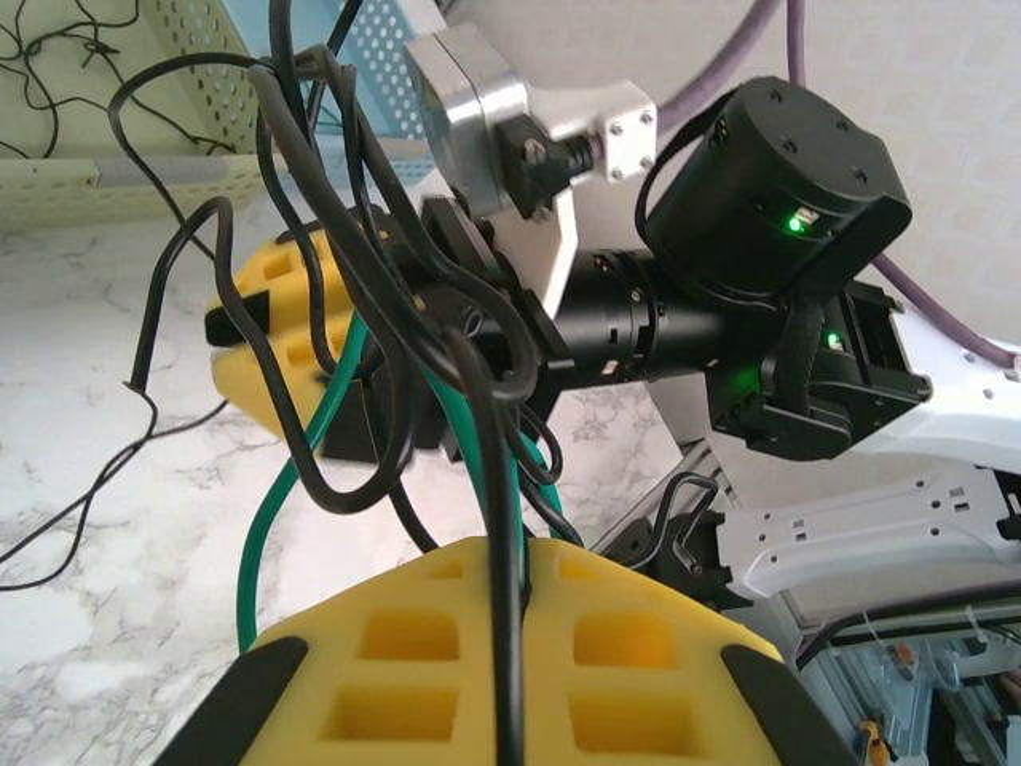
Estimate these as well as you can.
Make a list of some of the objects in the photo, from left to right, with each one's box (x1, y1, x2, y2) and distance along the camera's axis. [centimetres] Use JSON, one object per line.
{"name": "light green plastic basket", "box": [0, 0, 263, 231], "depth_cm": 35.0}
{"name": "blue plastic basket", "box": [223, 0, 442, 188], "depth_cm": 64.2}

